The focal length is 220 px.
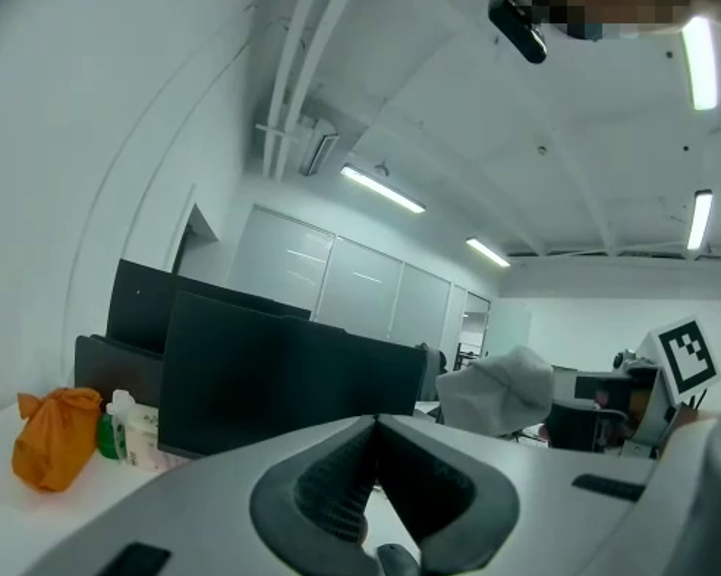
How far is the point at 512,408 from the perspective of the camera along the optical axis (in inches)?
6.51

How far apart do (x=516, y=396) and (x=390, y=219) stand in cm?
367.6

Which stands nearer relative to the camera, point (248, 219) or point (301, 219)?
point (248, 219)

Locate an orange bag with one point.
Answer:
[54, 438]

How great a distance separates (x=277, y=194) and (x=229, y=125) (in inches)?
53.25

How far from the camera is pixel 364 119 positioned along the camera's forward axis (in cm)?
238.6

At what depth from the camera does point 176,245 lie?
52.19 inches

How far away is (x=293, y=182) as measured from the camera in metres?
2.983

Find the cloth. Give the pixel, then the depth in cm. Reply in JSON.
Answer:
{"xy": [500, 384], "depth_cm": 18.6}

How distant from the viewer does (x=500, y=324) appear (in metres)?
4.261

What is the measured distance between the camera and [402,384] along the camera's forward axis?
1.530 ft

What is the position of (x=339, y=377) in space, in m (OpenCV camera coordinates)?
(-0.044, 0.181, 0.425)

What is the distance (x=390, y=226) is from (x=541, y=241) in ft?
10.493

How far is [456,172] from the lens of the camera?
273.2 centimetres

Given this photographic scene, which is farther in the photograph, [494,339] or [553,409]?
[494,339]

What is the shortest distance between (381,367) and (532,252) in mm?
5523

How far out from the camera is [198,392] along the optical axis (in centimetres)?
33.8

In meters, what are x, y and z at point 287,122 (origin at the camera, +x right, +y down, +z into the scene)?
(-0.687, -1.562, 1.812)

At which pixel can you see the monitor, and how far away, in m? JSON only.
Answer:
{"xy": [287, 373], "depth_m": 0.396}
